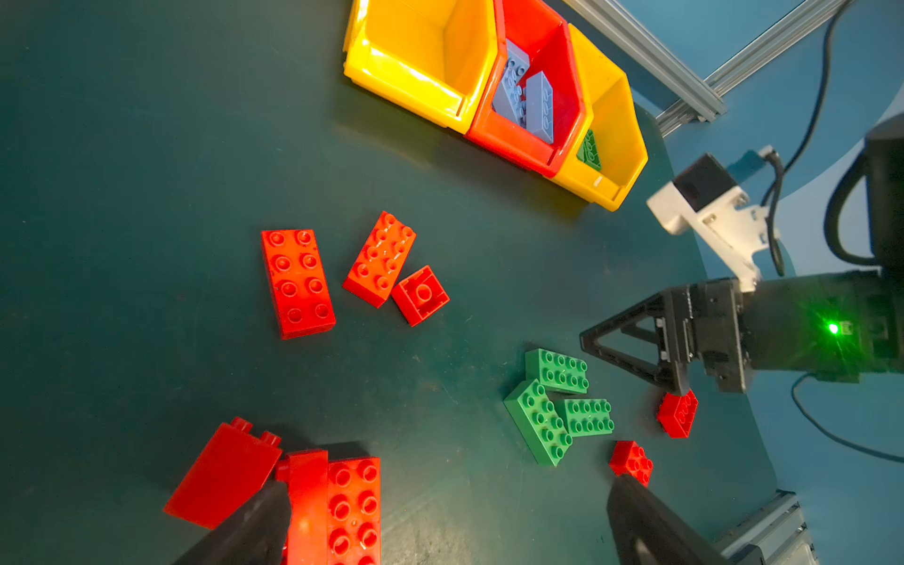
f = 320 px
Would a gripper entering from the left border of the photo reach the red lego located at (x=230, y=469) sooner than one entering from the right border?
yes
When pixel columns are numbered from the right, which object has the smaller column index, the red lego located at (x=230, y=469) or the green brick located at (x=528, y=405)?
the green brick
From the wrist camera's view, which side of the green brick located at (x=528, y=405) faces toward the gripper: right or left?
left
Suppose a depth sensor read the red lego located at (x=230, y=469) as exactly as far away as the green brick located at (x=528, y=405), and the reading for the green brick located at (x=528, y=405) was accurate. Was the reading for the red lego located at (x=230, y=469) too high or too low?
too high
